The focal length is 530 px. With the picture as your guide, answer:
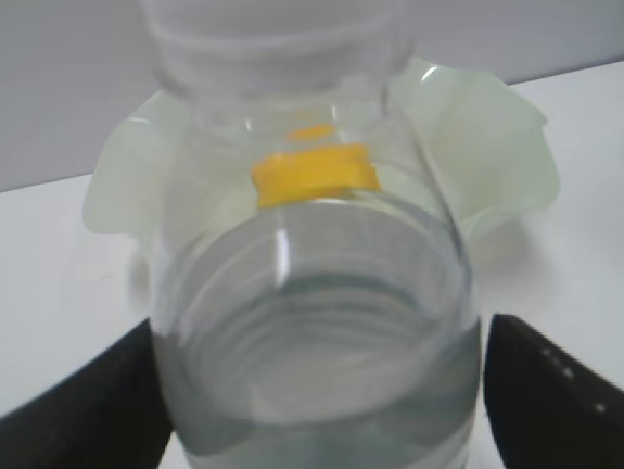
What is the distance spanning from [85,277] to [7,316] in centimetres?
3.6

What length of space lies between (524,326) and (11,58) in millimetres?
298

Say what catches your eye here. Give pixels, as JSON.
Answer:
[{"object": "bottle", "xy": [313, 380]}]

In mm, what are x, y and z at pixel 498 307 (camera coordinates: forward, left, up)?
(229, -80, -31)

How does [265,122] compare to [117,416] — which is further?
[265,122]

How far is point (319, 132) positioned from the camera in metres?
0.324

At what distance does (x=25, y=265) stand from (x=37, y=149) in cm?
8.4

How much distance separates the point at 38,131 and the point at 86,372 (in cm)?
27.1

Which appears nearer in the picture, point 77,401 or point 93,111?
point 77,401

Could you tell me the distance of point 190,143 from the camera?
29.4 cm

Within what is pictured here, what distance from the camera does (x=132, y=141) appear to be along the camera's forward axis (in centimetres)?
26.2

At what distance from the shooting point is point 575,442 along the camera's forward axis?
82 millimetres

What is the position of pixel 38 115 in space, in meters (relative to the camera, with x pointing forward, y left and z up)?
(0.313, 0.159, 0.069)

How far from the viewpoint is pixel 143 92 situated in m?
0.323

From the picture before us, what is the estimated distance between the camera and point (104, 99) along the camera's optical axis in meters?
0.318

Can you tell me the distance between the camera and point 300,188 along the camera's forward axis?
286 millimetres

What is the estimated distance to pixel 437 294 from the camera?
0.753 feet

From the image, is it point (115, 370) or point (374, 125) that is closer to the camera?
point (115, 370)
